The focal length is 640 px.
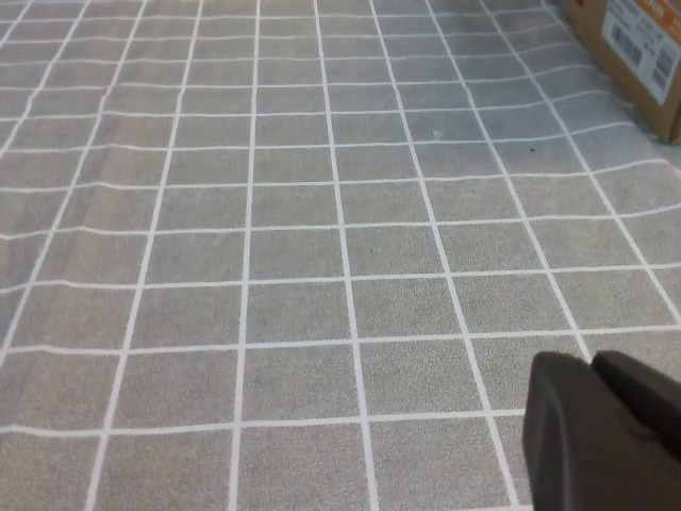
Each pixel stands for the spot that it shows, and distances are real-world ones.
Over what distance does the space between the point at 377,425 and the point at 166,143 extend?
0.750ft

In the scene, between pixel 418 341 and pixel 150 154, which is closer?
pixel 418 341

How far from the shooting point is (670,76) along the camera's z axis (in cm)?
37.4

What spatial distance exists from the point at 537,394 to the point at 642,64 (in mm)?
369

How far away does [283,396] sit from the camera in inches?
9.99

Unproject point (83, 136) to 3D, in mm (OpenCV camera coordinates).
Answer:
(-152, -80, 392)

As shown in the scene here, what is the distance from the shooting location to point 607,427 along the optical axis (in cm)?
8.5

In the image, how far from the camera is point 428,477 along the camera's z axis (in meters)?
0.229

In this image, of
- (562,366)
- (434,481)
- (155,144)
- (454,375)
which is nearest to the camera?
(562,366)

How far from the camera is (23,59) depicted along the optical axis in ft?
1.538

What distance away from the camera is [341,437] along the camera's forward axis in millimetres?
241

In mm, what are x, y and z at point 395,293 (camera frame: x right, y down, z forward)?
(27, 11, 296)

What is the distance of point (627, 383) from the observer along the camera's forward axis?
0.097 m

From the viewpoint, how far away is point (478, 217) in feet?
1.109

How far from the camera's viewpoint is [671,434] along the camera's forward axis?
8.2 centimetres

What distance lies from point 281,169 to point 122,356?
5.84 inches

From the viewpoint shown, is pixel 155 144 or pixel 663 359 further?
pixel 155 144

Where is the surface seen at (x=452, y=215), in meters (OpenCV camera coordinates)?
(0.061, -0.029, 0.339)

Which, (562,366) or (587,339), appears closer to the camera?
(562,366)

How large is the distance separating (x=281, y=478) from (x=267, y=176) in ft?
0.613

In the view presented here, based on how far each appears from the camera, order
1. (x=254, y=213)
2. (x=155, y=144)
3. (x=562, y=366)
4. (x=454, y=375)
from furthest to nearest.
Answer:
1. (x=155, y=144)
2. (x=254, y=213)
3. (x=454, y=375)
4. (x=562, y=366)

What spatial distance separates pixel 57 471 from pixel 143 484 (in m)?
0.031
